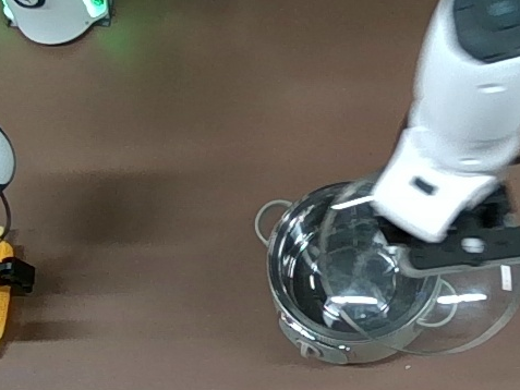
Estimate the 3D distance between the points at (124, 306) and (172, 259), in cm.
10.3
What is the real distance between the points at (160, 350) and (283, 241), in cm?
26.4
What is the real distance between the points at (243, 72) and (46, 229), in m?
0.42
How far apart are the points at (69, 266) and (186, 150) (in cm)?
26.6
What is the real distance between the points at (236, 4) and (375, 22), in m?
0.25
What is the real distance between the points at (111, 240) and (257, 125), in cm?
30.5
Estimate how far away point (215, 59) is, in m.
1.26
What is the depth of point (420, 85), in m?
0.51
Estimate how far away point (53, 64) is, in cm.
125.8
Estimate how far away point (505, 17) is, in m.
0.44
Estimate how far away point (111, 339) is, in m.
1.09
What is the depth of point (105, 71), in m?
1.26
